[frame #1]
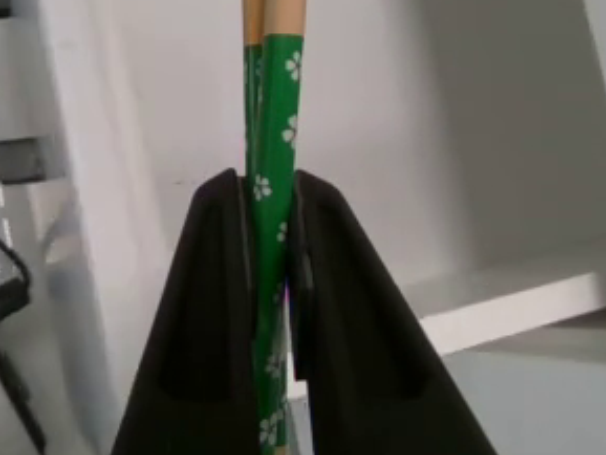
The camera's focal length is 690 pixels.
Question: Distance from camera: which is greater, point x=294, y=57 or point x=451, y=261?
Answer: point x=451, y=261

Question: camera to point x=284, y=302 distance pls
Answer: 11.5cm

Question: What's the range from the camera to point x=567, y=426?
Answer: 35.8cm

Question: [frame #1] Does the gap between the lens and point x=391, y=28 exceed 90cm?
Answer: nope

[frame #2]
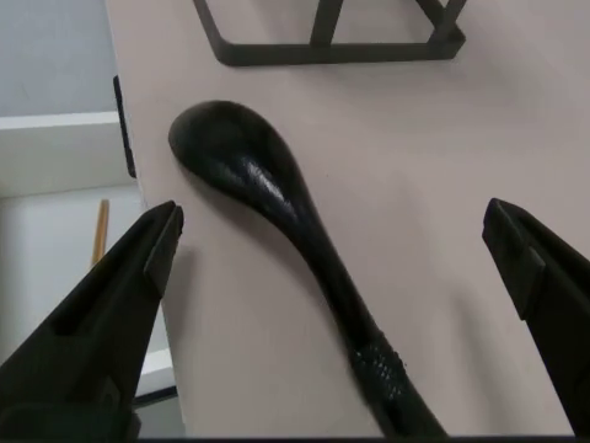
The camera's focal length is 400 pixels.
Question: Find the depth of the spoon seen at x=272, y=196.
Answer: 13.4cm

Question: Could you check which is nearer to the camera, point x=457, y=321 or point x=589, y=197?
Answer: point x=457, y=321

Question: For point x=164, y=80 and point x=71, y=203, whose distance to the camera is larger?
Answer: point x=71, y=203

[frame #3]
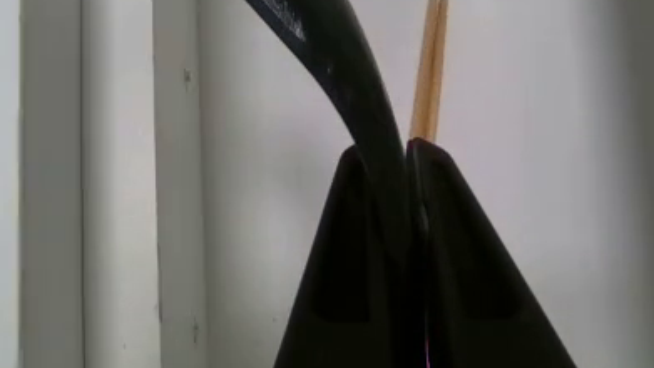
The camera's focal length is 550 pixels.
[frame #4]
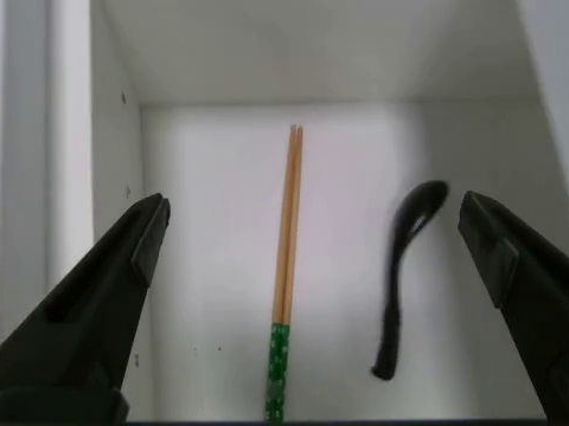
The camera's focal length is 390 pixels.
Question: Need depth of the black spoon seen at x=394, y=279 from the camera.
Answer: 29.4cm

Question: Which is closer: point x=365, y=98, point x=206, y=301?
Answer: point x=206, y=301

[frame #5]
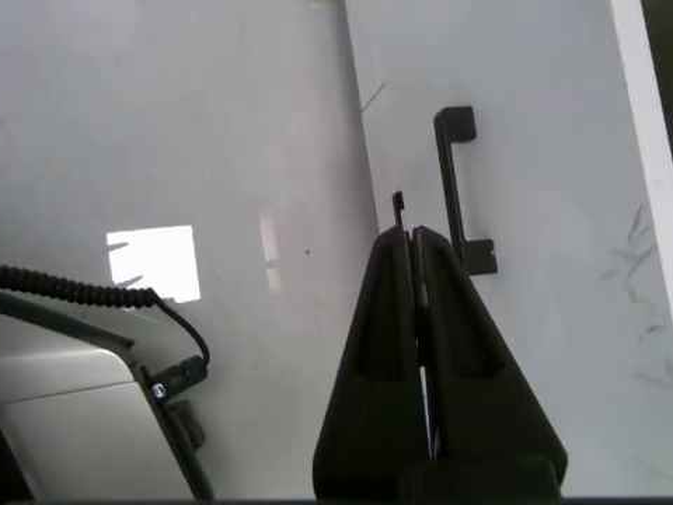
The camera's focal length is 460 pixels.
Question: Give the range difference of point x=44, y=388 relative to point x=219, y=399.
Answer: -23.5cm

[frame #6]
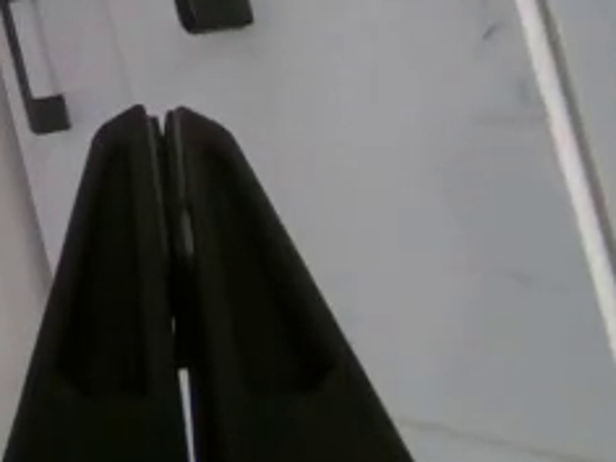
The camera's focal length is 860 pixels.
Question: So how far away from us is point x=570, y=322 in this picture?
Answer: 21.2cm

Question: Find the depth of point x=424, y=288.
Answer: 24.7cm

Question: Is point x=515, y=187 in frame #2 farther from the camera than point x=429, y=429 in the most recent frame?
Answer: nope

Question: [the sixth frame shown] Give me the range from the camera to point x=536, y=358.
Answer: 22.3cm

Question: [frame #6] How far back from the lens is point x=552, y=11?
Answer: 19.0cm

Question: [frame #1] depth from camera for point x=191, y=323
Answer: 9.3cm

